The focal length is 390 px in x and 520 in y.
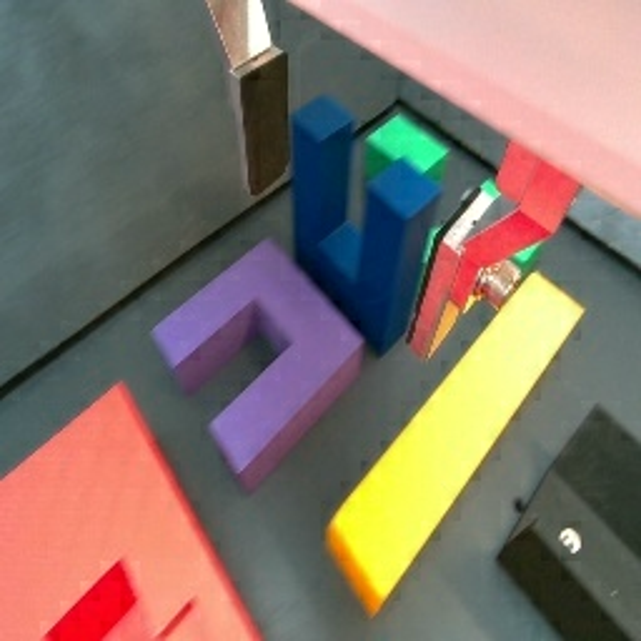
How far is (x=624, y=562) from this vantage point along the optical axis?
0.712ft

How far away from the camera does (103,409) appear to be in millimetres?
204

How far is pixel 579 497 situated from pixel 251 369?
0.216m

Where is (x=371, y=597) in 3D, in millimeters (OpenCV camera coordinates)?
(29, 101, 191)

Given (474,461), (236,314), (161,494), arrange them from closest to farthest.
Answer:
(161,494)
(474,461)
(236,314)

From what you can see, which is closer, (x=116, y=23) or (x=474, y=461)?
(x=474, y=461)

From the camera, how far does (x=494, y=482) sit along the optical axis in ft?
0.799

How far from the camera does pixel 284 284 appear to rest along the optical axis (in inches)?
10.91

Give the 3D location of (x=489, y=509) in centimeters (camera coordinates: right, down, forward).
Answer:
(10.7, 8.5, 23.6)

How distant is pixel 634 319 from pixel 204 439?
330 mm

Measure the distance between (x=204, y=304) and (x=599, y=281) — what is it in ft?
1.034

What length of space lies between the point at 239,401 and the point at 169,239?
137 millimetres

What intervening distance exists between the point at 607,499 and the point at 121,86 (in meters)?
0.382

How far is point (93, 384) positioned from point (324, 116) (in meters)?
0.209

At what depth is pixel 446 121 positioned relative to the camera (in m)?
0.406

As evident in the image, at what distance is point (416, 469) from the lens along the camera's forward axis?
0.209 m

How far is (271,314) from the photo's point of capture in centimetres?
26.5

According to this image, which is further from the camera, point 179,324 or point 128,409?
point 179,324

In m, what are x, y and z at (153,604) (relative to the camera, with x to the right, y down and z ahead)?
(-0.067, 0.089, 0.164)

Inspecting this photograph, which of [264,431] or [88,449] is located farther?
[264,431]

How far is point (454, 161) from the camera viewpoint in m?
0.392

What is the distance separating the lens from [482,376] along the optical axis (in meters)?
0.235

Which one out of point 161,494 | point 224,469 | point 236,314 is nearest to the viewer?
point 161,494
